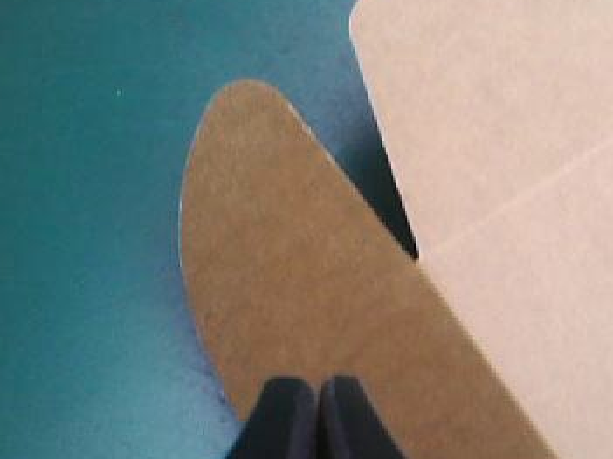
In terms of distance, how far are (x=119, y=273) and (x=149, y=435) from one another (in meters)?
0.069

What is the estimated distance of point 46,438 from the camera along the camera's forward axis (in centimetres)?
34.7

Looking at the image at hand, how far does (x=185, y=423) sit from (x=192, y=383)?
0.053 feet

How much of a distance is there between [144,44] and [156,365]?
0.483ft

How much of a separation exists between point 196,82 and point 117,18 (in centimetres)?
5.0

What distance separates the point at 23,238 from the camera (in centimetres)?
37.0

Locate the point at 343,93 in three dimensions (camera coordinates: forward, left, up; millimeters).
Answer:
(391, -17, 62)

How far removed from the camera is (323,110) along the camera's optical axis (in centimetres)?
38.8

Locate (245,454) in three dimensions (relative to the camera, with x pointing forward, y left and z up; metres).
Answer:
(0.095, 0.007, -0.025)

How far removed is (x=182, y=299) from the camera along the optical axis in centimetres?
36.6

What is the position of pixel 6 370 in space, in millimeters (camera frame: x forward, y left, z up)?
(354, 122, -58)

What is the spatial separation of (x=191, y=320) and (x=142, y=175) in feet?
0.223

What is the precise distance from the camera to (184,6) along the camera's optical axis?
402mm

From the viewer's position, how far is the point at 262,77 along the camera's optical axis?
39.2cm

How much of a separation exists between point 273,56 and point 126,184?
89 millimetres

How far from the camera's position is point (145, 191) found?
377 millimetres

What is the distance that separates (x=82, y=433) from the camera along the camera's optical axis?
0.348 meters

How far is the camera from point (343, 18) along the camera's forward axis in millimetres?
402
